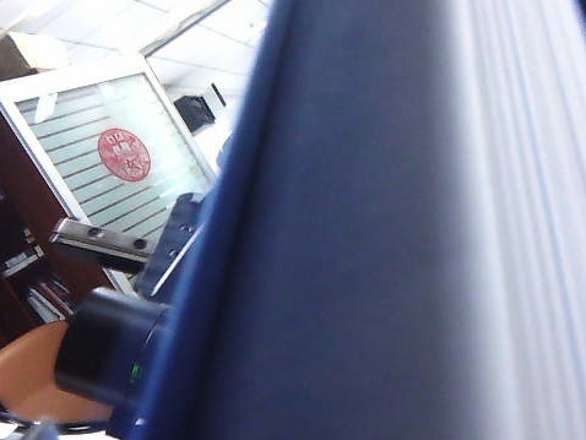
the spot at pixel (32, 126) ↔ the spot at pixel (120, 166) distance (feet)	1.2
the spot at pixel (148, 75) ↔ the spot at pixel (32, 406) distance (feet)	5.2
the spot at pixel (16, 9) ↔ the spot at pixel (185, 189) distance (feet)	5.2
